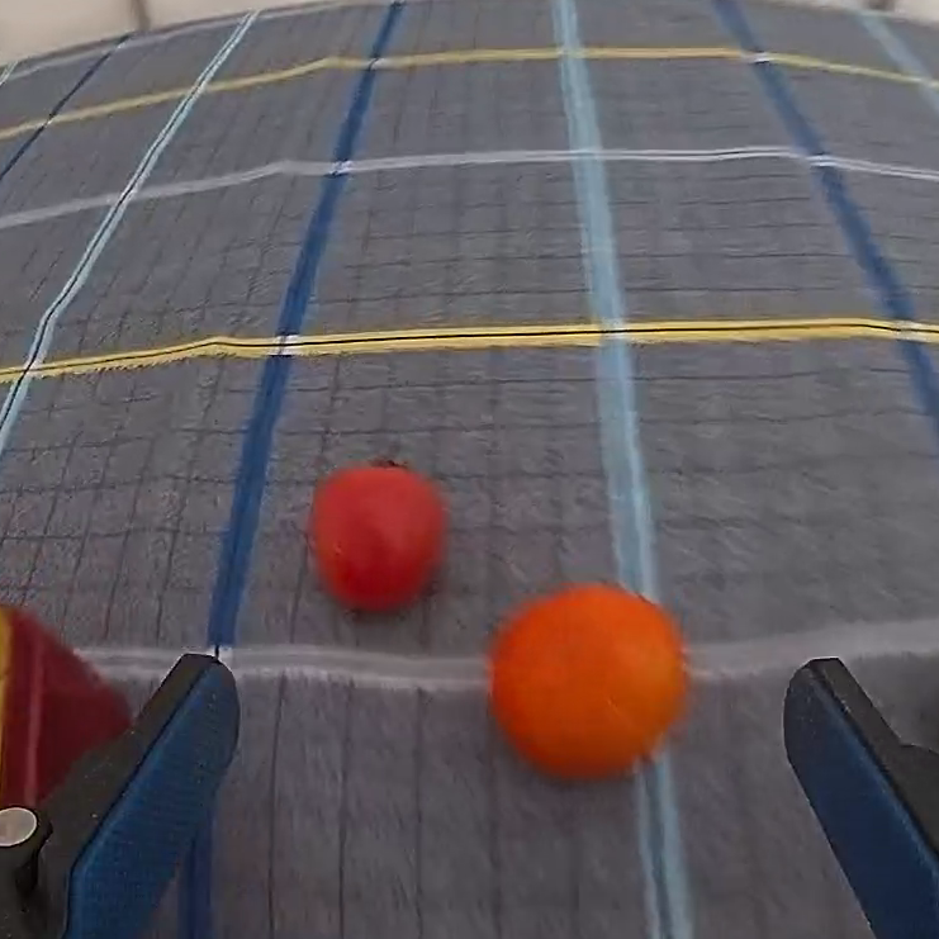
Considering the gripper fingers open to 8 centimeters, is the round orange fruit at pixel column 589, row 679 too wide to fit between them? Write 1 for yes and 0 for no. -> 0
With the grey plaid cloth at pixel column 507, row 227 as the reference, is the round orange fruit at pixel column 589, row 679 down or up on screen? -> down
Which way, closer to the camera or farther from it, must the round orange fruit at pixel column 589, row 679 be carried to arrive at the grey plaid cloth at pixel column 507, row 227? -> farther
